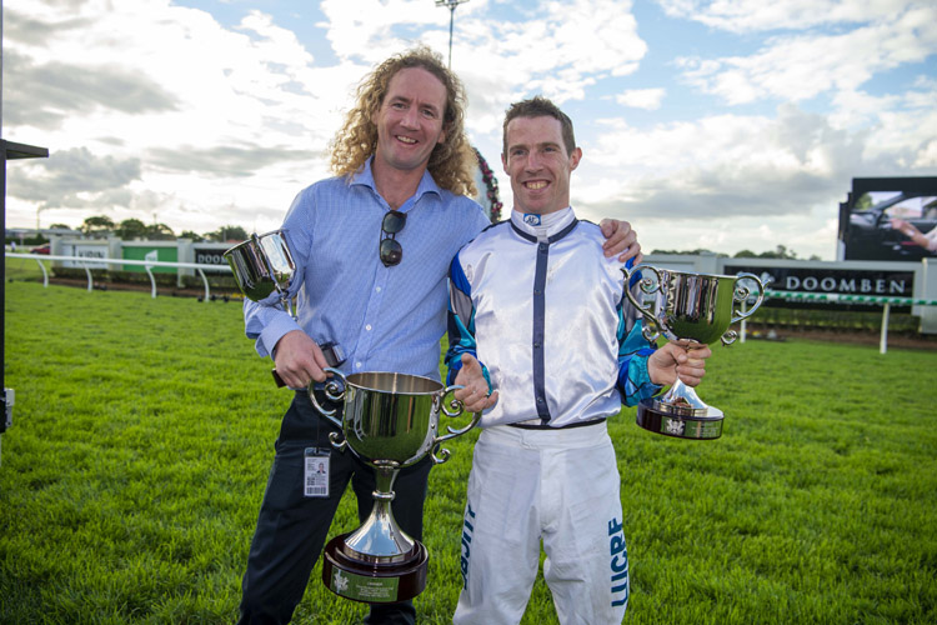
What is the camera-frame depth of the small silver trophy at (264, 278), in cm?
194.2
